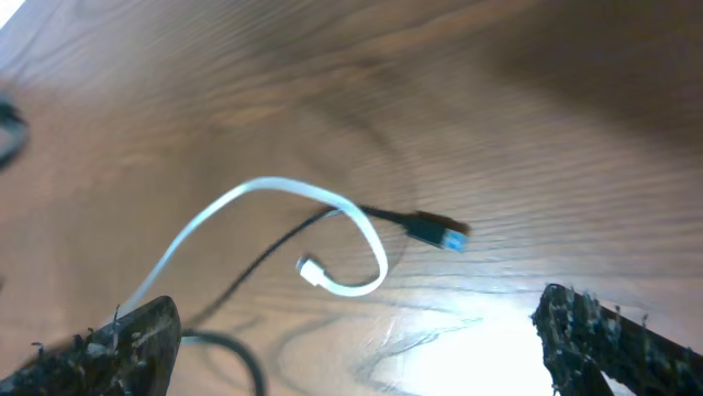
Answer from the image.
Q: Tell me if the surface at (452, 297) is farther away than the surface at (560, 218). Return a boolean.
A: True
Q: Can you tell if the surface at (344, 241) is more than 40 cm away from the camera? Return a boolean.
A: False
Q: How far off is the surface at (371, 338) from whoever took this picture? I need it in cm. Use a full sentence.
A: Measured from the camera, the surface at (371, 338) is 27.0 cm away.
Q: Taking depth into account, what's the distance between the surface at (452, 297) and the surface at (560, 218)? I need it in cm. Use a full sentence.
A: The actual distance between the surface at (452, 297) and the surface at (560, 218) is close to 8.4 cm.
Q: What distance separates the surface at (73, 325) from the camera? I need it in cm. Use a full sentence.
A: Relative to the camera, the surface at (73, 325) sits at a depth of 51.7 cm.
